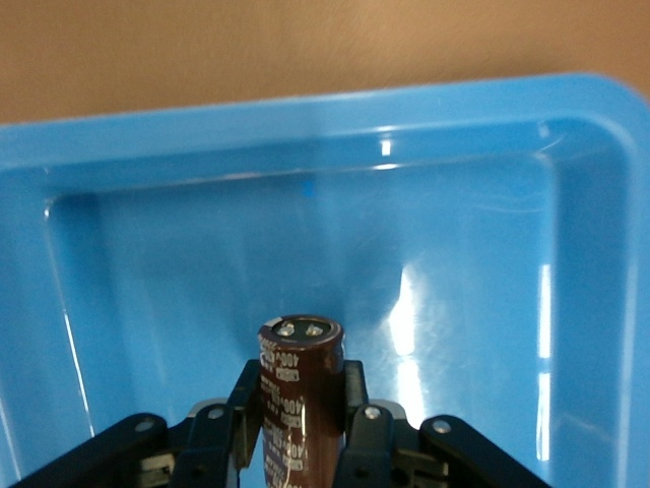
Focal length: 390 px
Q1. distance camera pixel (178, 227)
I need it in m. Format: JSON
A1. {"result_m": 0.166}

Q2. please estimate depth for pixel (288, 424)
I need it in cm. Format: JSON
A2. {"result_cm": 13.1}

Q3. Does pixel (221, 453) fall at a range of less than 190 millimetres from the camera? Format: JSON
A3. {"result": true}

